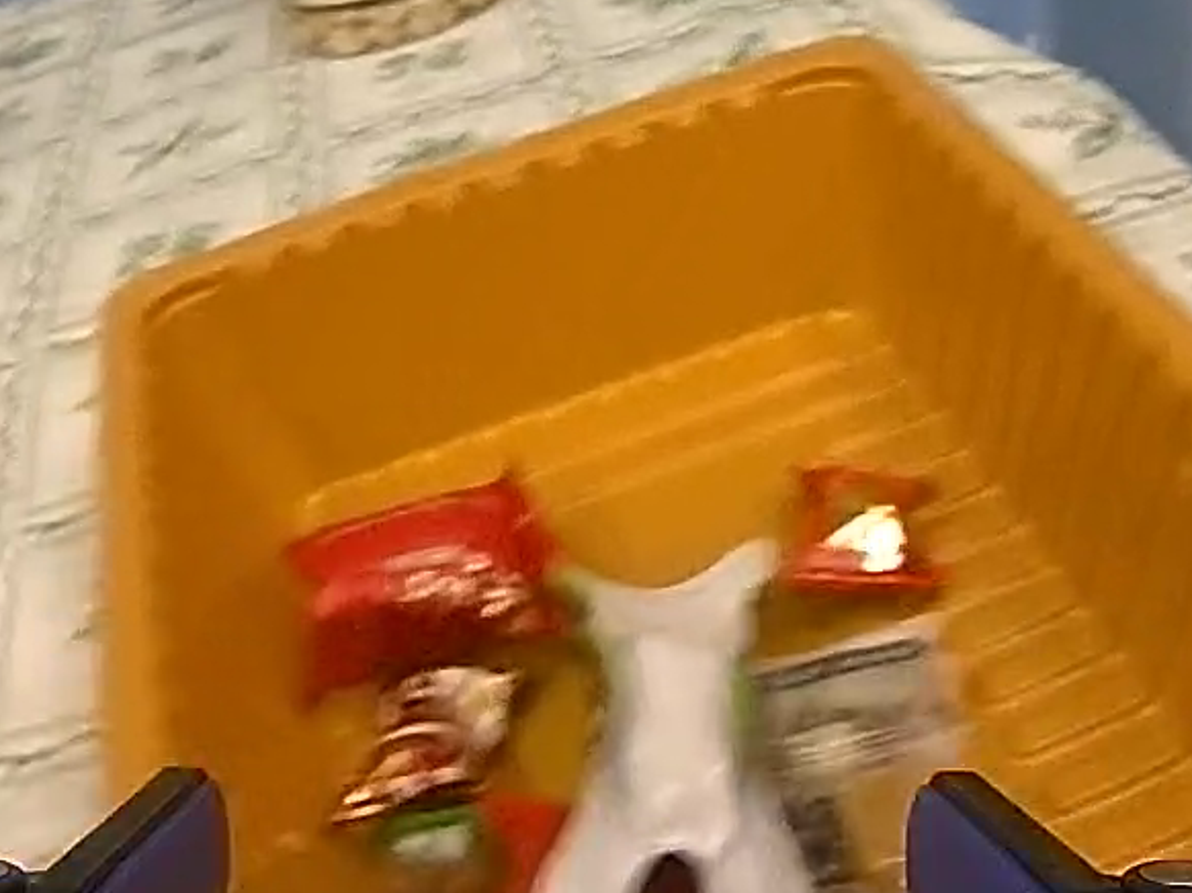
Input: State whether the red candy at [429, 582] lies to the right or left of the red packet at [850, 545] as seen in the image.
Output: Left
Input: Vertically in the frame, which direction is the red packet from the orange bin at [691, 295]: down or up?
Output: Down
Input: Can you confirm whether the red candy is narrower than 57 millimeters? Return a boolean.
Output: True
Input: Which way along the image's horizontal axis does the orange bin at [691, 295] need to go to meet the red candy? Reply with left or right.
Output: Left
